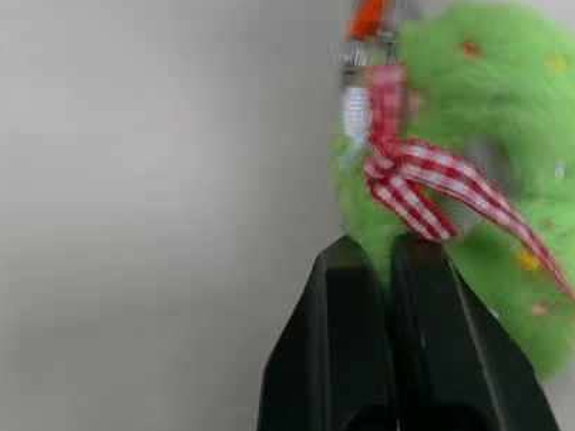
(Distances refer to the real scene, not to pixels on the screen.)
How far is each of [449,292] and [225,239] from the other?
4.0cm

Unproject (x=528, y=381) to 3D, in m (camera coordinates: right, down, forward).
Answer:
(0.028, 0.019, 0.064)

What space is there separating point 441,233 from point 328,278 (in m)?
0.024

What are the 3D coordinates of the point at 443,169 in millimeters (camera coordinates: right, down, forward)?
(25, -7, 88)

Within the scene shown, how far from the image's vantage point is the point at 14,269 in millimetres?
89

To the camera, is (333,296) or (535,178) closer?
(333,296)

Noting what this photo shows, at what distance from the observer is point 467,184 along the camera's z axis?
90 millimetres

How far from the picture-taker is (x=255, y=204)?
3.85 inches

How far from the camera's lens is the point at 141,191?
0.096 m

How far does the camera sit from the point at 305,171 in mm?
97

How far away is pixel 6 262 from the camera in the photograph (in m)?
0.089

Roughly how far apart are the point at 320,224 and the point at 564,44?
0.182 feet

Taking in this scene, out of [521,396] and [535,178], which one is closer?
[521,396]

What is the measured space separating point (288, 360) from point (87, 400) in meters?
0.039

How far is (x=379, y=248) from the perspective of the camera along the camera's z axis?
0.289ft

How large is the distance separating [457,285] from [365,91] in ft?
0.119

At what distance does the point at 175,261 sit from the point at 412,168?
1.64 inches

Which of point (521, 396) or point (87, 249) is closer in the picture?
point (521, 396)

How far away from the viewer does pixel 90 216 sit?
9.3 cm

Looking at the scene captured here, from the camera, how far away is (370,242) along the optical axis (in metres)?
0.089

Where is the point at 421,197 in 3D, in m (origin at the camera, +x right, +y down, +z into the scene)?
(0.021, -0.003, 0.088)
